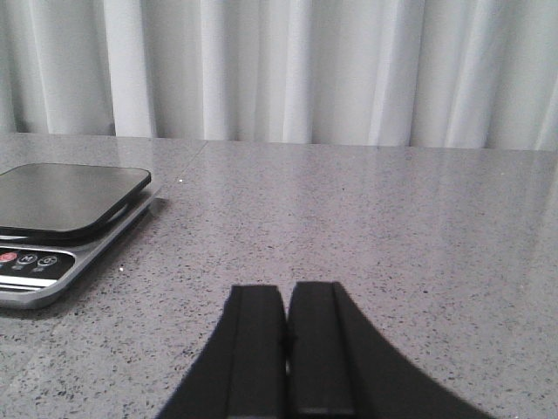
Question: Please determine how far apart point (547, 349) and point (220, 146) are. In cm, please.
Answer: Around 51.3 centimeters.

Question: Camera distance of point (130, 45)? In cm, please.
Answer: Around 65.7 centimeters.

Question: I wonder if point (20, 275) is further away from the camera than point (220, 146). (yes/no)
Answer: No.

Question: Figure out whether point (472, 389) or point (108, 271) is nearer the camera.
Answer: Point (472, 389).

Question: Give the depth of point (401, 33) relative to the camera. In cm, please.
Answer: Around 63.1 centimeters.

